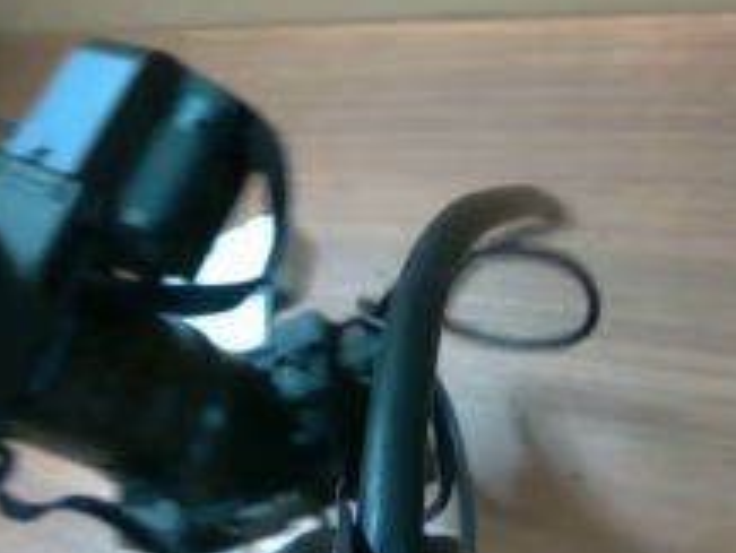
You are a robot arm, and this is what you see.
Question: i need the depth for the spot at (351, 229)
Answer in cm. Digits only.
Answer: 66.2

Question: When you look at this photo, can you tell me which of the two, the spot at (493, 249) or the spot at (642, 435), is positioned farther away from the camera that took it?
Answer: spot at (493, 249)

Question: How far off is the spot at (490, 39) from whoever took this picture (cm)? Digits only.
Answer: 71.5

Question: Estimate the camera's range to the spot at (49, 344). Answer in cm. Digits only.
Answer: 31.0

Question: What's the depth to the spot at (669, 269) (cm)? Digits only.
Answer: 54.9

